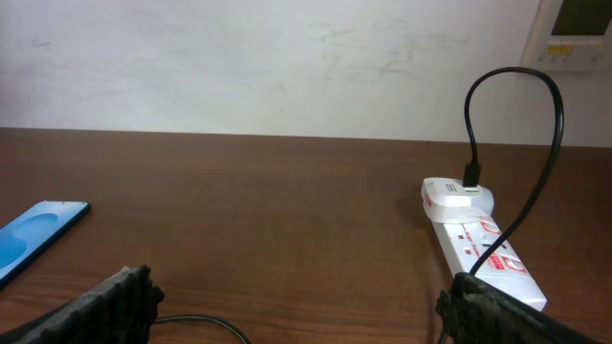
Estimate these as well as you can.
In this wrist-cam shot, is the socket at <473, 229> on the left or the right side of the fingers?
right
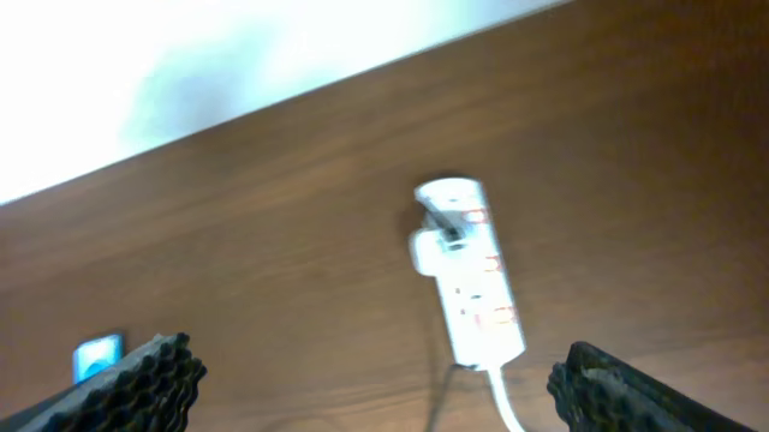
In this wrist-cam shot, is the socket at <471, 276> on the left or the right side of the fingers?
right
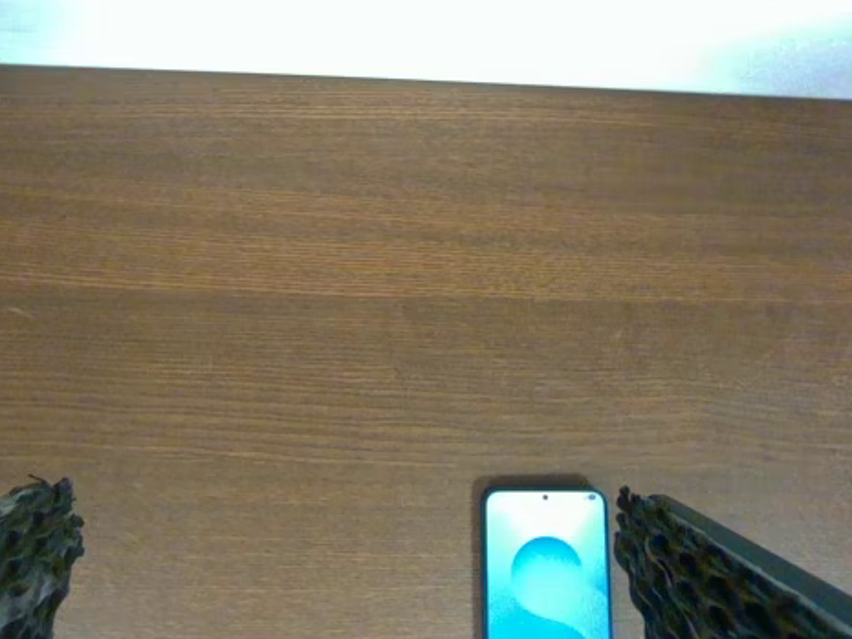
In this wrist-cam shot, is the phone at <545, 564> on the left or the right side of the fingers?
right
